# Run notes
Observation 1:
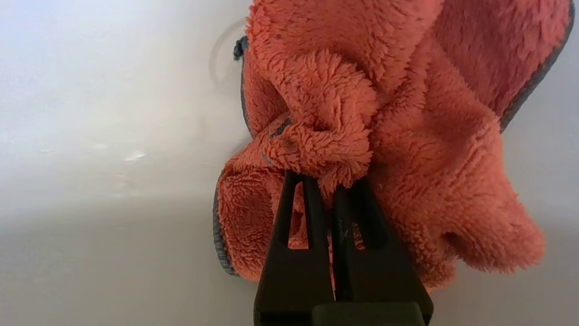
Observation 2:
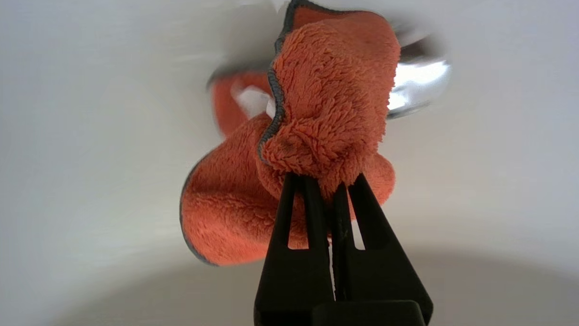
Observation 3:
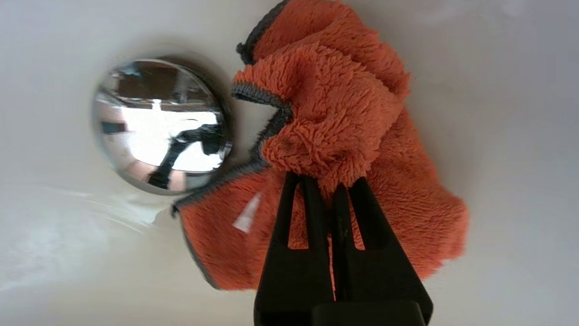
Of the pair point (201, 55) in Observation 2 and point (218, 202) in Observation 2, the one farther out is point (201, 55) in Observation 2.
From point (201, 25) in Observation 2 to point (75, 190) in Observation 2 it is 16.1 centimeters.
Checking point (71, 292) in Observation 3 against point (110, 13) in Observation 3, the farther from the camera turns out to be point (71, 292) in Observation 3.
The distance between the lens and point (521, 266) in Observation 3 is 16.0 centimeters.
